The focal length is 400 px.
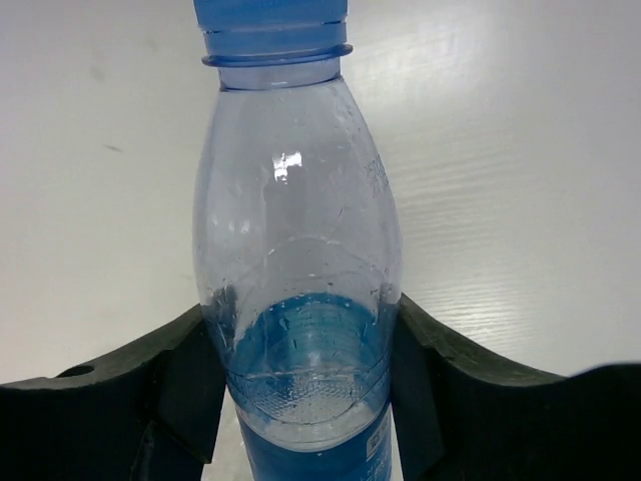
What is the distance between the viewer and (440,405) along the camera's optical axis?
74 millimetres

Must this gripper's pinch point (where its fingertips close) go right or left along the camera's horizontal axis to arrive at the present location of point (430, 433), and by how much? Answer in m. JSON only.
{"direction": "right", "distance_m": 0.028}

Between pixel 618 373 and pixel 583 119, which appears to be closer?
pixel 618 373

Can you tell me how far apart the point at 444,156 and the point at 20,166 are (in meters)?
0.306

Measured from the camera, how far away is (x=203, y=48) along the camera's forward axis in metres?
0.258

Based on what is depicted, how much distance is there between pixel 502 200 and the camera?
0.263 m

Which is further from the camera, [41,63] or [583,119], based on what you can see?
[41,63]

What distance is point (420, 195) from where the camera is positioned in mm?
267

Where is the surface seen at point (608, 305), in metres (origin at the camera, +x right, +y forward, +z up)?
(0.199, 0.272, -0.043)

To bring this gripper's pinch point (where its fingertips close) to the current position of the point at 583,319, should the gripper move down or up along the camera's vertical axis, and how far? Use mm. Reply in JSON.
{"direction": "down", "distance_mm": 34}

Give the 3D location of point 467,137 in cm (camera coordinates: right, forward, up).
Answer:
(9.4, 25.6, 6.8)

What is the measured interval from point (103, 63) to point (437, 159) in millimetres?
235

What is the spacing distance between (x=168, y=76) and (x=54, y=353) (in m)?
0.245

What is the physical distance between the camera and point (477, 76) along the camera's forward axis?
246 millimetres

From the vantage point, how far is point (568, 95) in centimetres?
24.4

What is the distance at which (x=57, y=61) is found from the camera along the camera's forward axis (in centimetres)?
27.0

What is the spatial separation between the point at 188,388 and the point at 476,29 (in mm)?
254

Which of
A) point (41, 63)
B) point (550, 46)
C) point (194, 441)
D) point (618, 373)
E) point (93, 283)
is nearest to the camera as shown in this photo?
point (618, 373)

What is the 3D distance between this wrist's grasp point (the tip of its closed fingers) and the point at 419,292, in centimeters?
15.4

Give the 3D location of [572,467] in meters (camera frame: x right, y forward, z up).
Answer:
(0.026, 0.041, -0.023)

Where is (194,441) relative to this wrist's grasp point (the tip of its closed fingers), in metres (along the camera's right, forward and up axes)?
(-0.027, -0.050, -0.031)

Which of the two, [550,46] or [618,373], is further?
[550,46]

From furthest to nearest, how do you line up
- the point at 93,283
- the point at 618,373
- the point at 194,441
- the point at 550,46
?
the point at 93,283 → the point at 550,46 → the point at 194,441 → the point at 618,373

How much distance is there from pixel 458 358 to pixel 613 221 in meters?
0.247

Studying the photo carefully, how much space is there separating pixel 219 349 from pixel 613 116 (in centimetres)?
27.1

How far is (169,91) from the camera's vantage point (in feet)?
0.876

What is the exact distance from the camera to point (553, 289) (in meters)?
0.273
